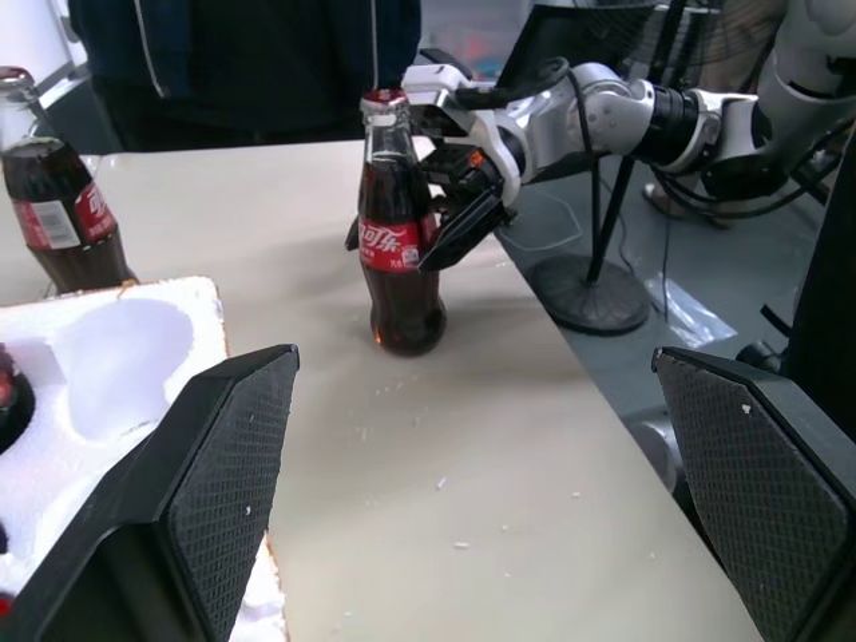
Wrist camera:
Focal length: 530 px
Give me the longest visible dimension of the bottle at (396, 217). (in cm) Around 17.7 cm long.
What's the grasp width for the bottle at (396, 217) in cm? I'd say 4.8 cm.
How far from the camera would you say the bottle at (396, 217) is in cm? Estimated at 32.6 cm.
